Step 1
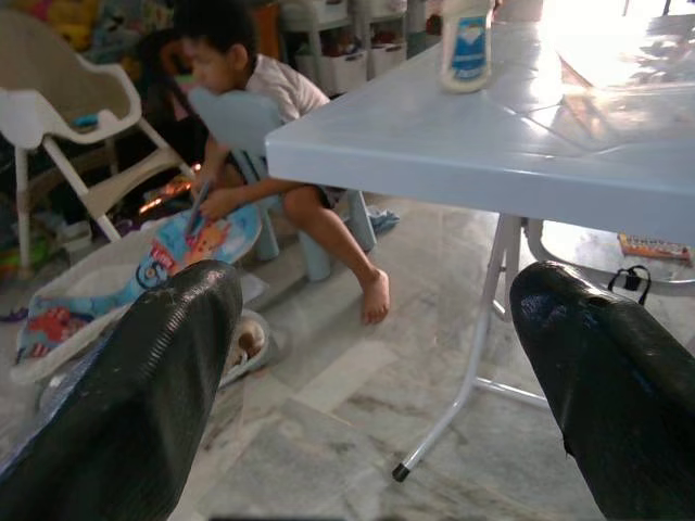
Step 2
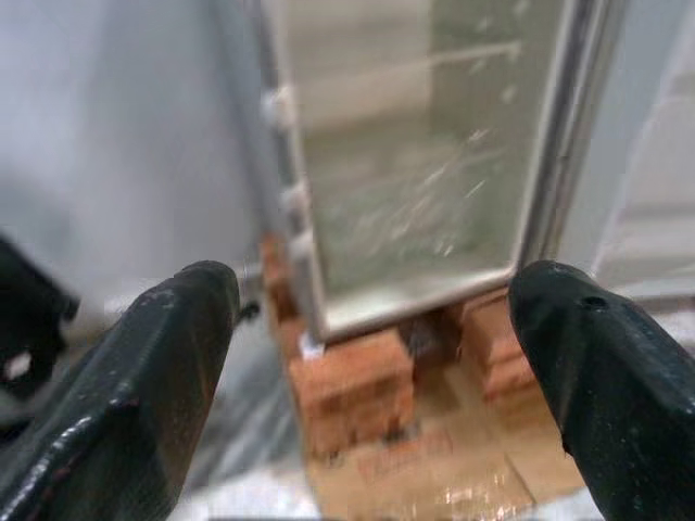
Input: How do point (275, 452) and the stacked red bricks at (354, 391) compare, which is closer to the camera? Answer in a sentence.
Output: The nearer to the camera, of point (275, 452) and the stacked red bricks at (354, 391), is the stacked red bricks at (354, 391).
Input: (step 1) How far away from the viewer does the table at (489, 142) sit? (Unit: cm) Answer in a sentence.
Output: Looking through the camera, the table at (489, 142) is about 40.4 cm away.
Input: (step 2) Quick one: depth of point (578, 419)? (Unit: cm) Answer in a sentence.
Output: In camera coordinates, point (578, 419) has a depth of 7.6 cm.
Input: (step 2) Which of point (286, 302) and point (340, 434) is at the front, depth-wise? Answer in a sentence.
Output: Looking at point (286, 302) and point (340, 434), what sits nearer the lens is point (340, 434).
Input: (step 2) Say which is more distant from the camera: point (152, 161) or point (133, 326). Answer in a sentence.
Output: Comparing point (152, 161) with point (133, 326), the object at greater depth is point (152, 161).
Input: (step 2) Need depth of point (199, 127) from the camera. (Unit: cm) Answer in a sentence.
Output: Looking through the camera, point (199, 127) is about 91.3 cm away.
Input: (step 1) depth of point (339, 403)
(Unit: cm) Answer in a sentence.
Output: The distance from the camera to point (339, 403) is 104.7 cm.
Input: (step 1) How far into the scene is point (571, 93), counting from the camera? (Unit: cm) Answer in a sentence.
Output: From the lens, point (571, 93) is about 49.6 cm away.
